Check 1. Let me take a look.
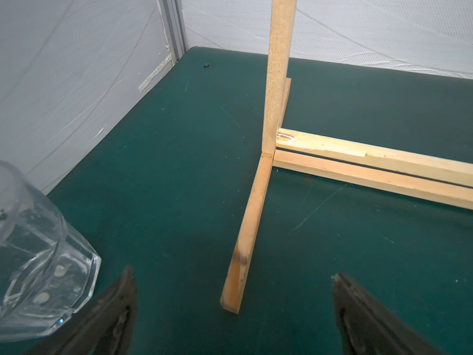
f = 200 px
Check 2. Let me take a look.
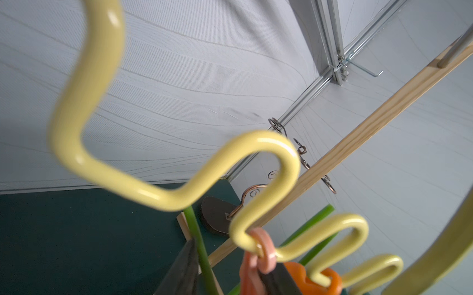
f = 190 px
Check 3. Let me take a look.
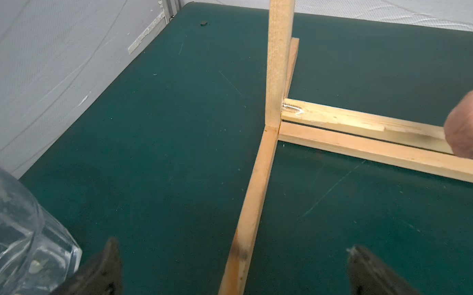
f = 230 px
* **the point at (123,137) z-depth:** 23.1 centimetres
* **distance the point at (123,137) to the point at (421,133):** 25.7 centimetres
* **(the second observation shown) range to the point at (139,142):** 40.7 centimetres
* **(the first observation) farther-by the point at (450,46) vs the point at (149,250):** 13.3 centimetres
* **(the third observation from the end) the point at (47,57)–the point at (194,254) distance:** 27.4 centimetres
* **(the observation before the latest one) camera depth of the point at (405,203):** 54.8 centimetres
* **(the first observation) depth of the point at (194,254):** 16.5 centimetres
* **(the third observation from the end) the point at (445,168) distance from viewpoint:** 16.0 centimetres
